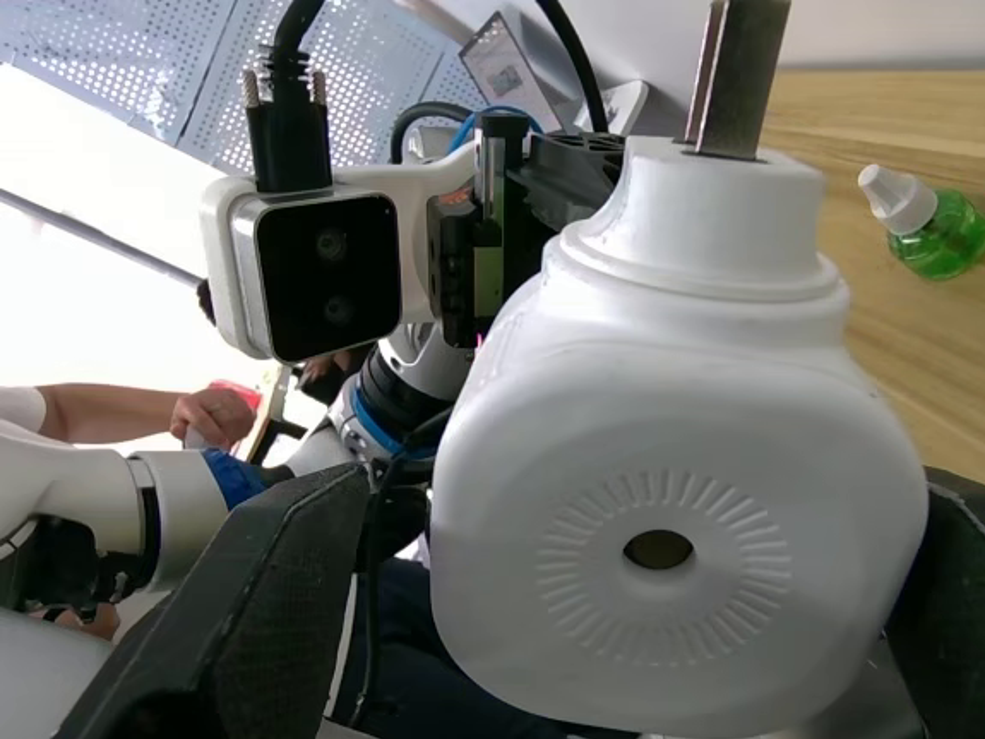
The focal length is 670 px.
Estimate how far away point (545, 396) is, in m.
0.071
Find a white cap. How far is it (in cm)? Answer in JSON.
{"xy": [915, 218], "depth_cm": 36.6}
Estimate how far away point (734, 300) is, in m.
0.070
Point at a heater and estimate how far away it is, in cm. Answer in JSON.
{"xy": [667, 516], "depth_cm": 7.8}
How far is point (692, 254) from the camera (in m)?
0.069
